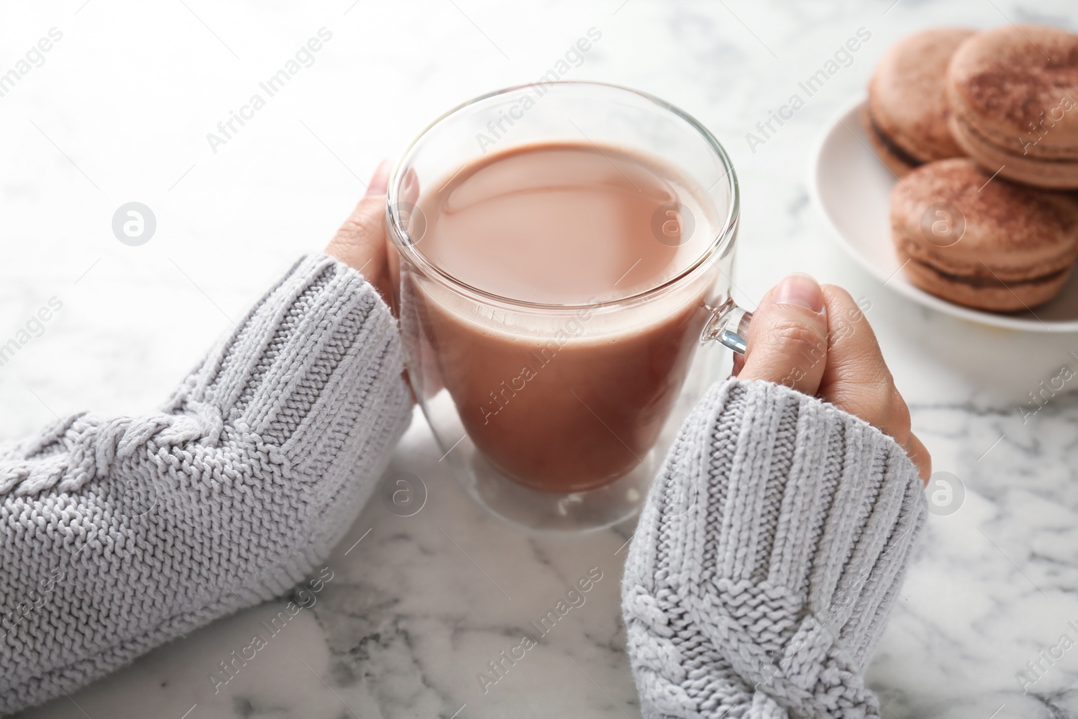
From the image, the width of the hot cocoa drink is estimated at three inches.
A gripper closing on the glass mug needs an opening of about three inches.
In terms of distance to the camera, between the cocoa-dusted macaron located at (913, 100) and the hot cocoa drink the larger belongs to the cocoa-dusted macaron.
